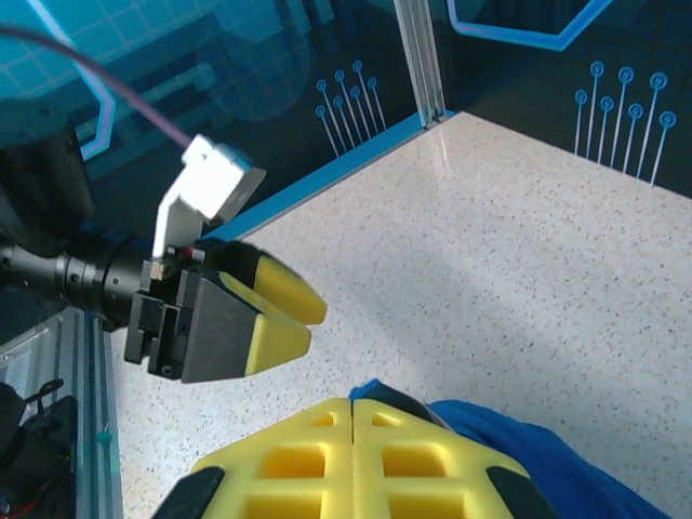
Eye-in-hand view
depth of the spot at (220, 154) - 24.3 centimetres
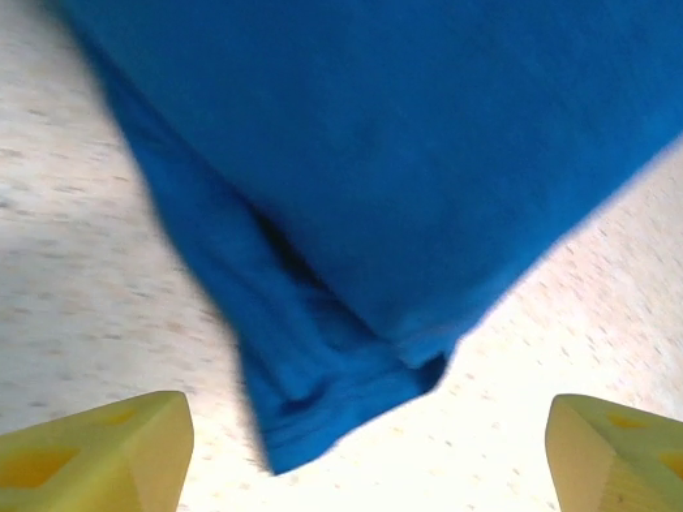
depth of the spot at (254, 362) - 21.4 centimetres
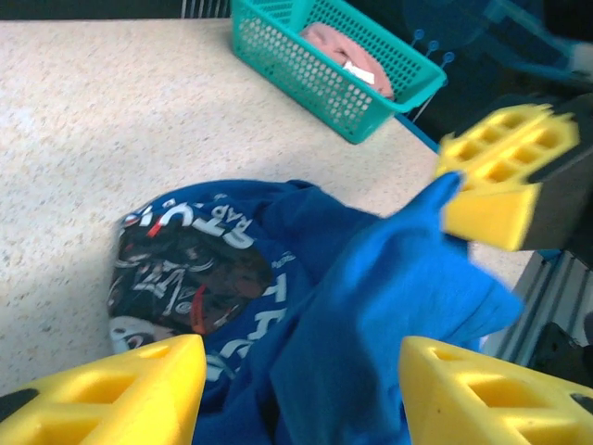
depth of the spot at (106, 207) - 35.6 centimetres
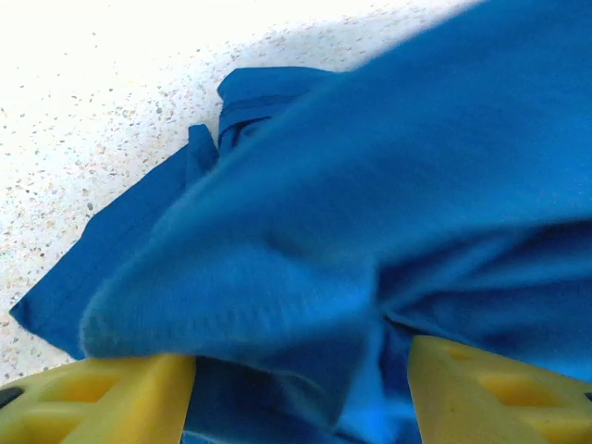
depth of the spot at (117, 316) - 7.5 centimetres
